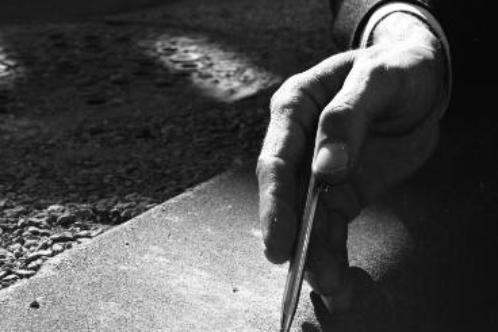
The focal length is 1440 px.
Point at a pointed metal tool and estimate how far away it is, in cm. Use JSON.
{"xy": [298, 262], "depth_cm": 65.3}
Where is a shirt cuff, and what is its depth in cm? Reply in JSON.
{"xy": [426, 21], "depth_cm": 81.9}
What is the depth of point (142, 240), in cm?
77.9
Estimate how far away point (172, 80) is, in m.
1.15
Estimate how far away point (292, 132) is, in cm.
69.8
